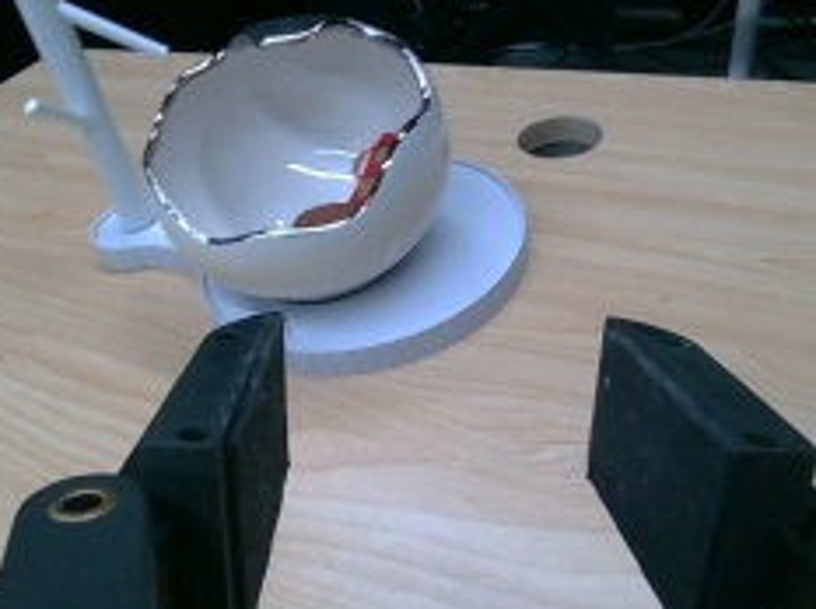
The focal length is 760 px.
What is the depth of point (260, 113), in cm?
39.2
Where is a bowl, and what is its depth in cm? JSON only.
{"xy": [295, 148], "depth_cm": 40.0}
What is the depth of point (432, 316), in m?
0.34
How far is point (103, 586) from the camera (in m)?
0.06
